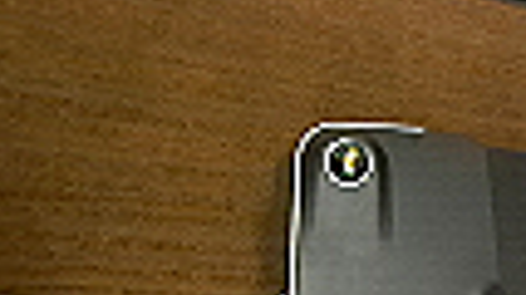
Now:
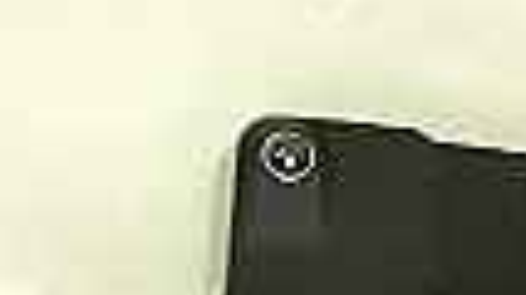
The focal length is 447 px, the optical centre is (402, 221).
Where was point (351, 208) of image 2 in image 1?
[408, 213]
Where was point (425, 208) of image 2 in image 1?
[479, 212]
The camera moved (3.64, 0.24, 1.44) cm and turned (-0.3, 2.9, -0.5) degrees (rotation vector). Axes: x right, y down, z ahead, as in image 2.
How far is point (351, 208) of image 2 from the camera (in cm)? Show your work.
In image 1: (408, 213)
Lens distortion: small
Corrected for the turn = (408, 213) rotated by (0.3, -2.9, 0.5) degrees = (385, 211)
Shift in x = 385 - 351 = 34 px
Pixels from centre = 385 - 402 = -17 px
Depth = (focal length * move right - pixels from centre * move ahead) / shift = (447 * 3.64 - (-17) * 1.44) / 34 = (1627.08 - (-24.48)) / 34 = 1651.56 / 34 = 48.6 cm
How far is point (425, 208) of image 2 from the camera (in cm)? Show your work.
In image 1: (479, 212)
Lens distortion: small
Corrected for the turn = (479, 212) rotated by (0.3, -2.9, 0.5) degrees = (456, 210)
Shift in x = 456 - 425 = 31 px
Pixels from centre = 456 - 402 = 54 px
Depth = (focal length * move right - pixels from centre * move ahead) / shift = (447 * 3.64 - 54 * 1.44) / 31 = (1627.08 - 77.76) / 31 = 1549.32 / 31 = 50.0 cm
